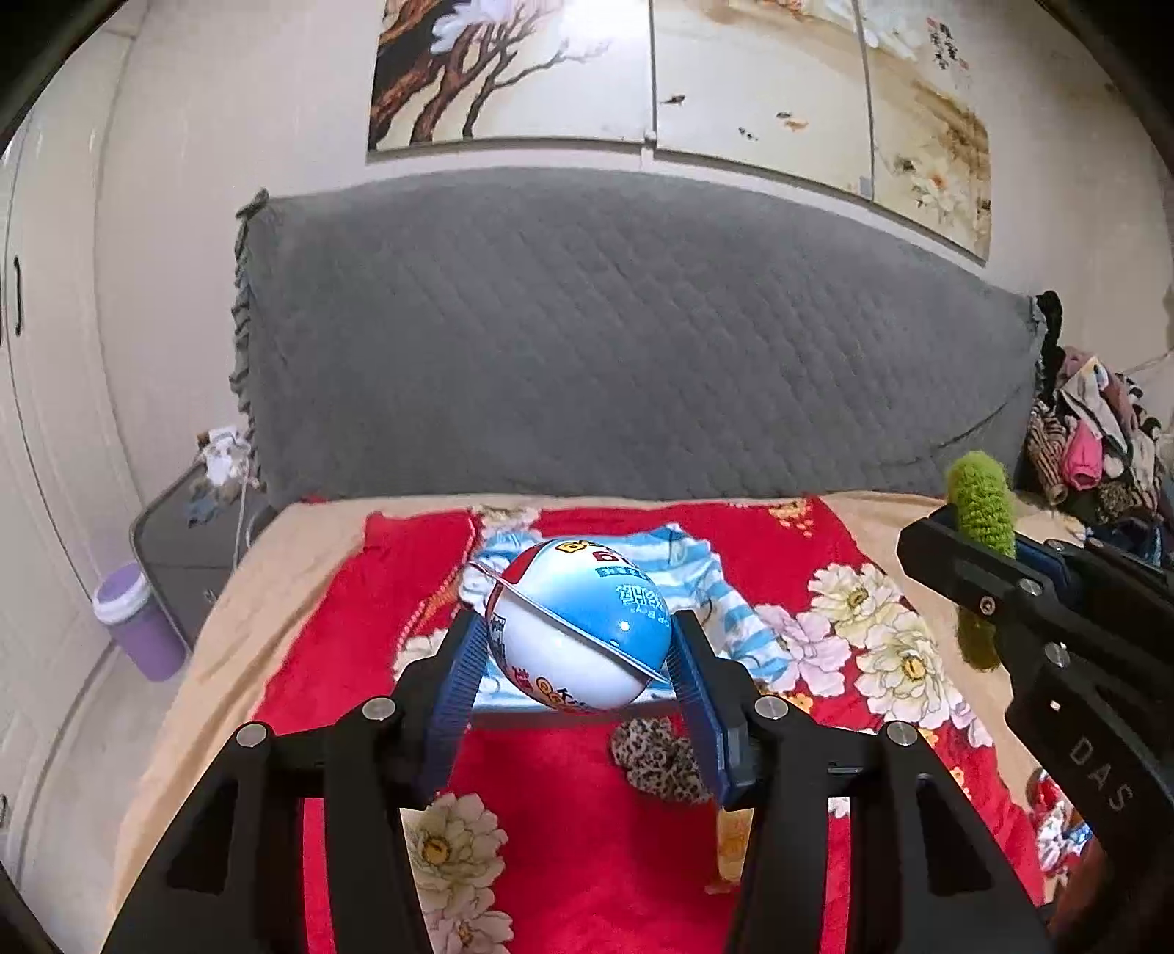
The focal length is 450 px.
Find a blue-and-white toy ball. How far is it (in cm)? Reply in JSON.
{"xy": [580, 630], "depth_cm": 9.8}
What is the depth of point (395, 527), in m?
0.683
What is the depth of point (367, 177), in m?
0.726
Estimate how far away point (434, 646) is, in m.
0.487
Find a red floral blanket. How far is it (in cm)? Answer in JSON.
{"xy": [515, 869], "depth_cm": 28.6}
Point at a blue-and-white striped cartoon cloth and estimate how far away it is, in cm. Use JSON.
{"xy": [682, 564], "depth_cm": 59.2}
